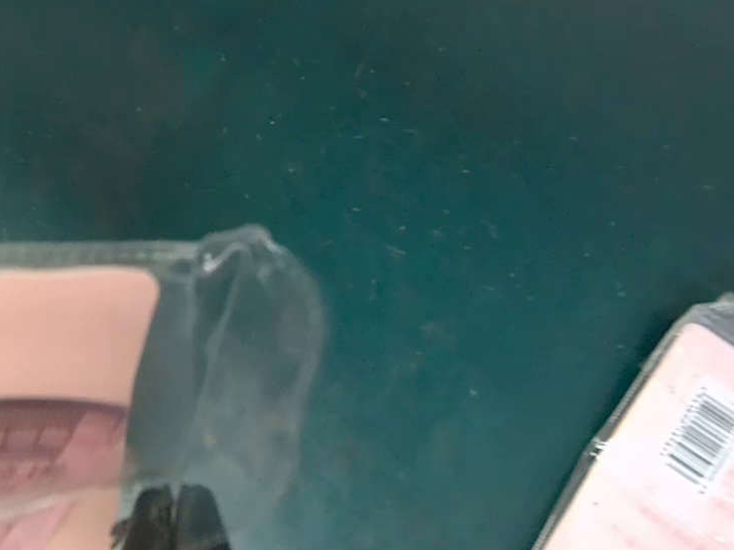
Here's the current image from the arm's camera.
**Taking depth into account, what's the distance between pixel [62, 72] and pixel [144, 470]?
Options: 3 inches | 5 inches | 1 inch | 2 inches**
5 inches

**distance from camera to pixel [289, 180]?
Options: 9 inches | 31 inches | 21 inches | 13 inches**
9 inches

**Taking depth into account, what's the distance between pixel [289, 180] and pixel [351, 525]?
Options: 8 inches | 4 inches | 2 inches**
4 inches

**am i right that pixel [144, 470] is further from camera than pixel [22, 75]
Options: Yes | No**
Yes

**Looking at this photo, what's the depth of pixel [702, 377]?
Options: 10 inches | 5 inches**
10 inches

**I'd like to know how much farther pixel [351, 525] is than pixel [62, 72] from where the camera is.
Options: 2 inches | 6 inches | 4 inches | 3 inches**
2 inches

